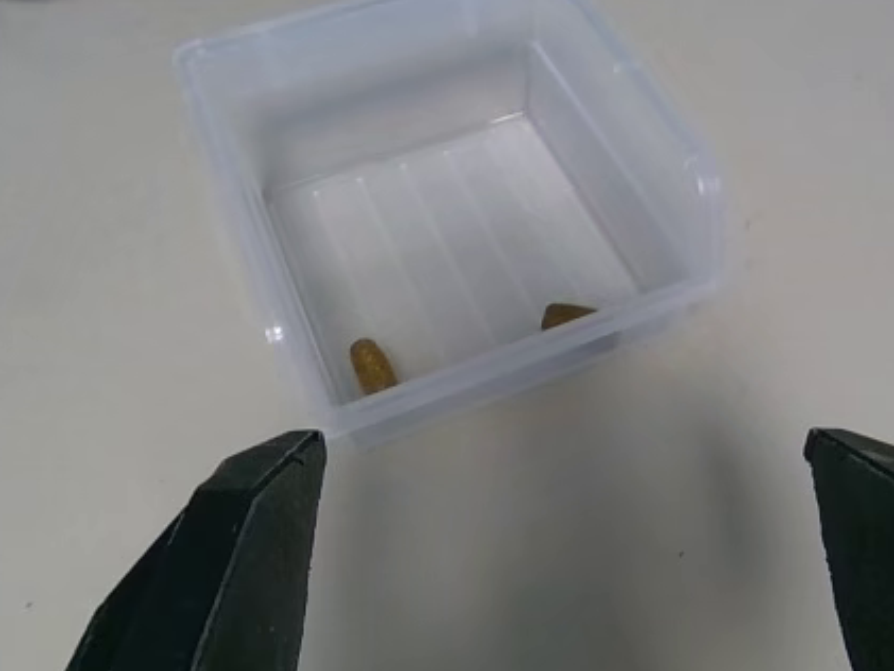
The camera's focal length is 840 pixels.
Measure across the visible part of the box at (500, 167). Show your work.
Physical span ≈ 11.6 cm
Edge pixels: (245, 255), (669, 110)
Span in the image = √((669 − 245)² + (255 − 110)²) = 448 px
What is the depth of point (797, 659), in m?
0.172
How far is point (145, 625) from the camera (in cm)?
7.9
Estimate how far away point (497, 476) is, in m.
0.197
